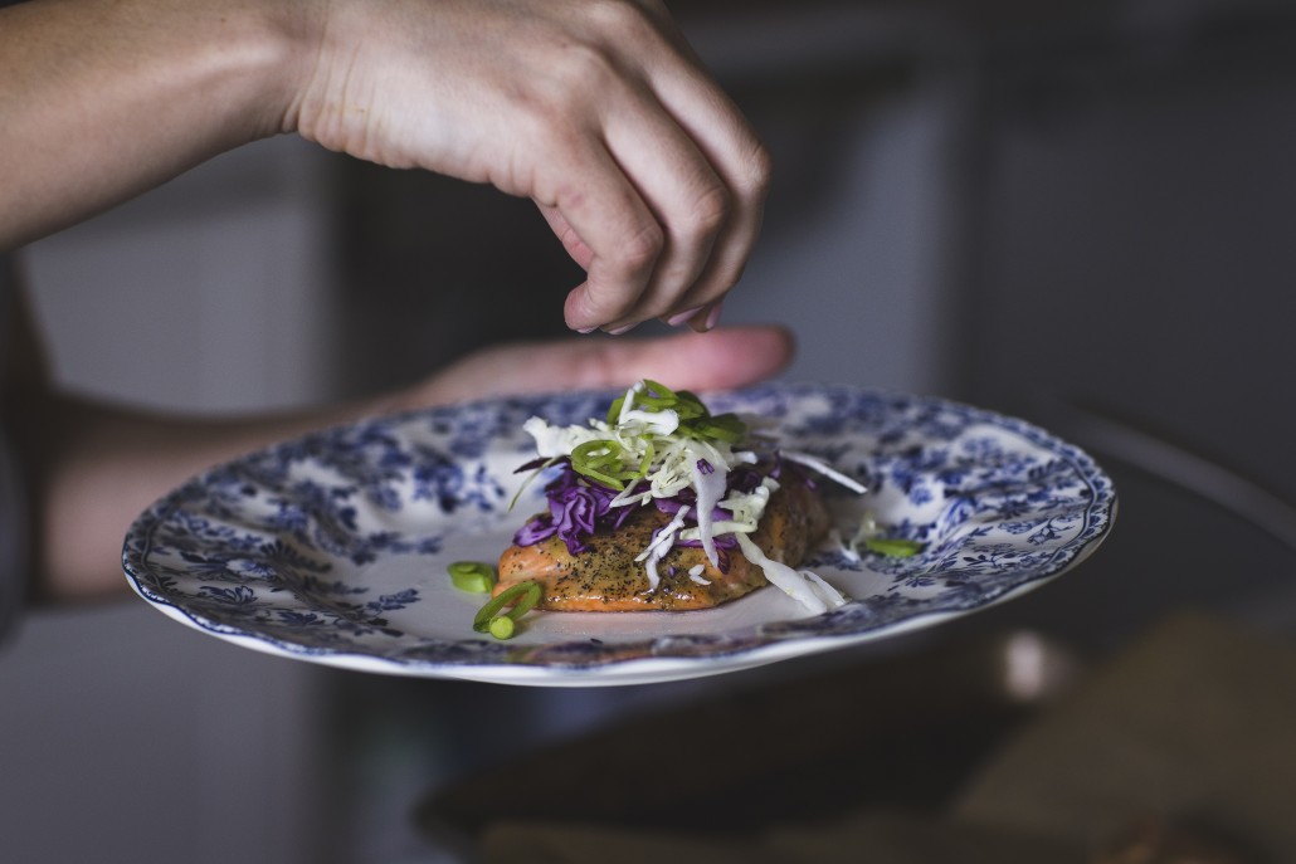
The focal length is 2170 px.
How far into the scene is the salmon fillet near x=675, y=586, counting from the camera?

approx. 57 centimetres

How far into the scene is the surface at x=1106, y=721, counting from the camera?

approx. 85 centimetres

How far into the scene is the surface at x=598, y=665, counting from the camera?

approx. 47 centimetres

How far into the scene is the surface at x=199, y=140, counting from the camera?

approx. 53 centimetres

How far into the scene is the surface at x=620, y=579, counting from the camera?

approx. 58 centimetres

